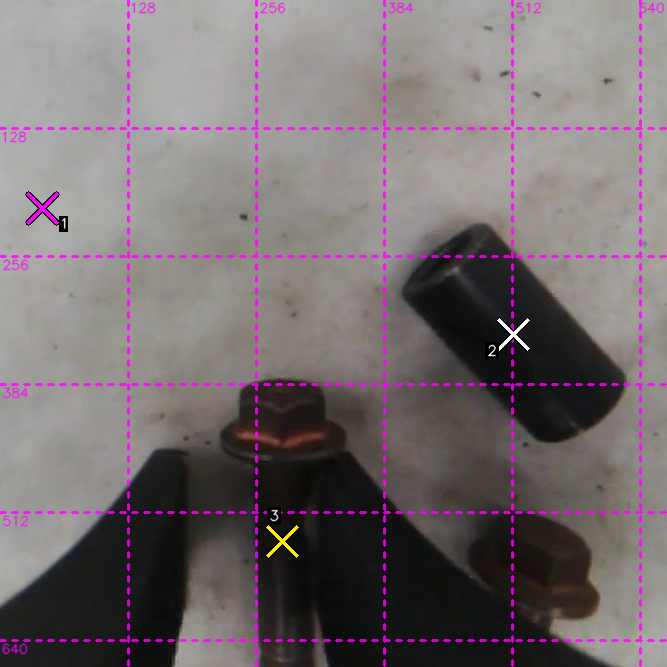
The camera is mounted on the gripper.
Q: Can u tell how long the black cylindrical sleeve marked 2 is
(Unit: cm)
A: 3.6
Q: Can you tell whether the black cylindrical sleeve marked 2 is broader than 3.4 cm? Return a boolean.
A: false
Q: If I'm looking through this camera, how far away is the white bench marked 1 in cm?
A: 11.9
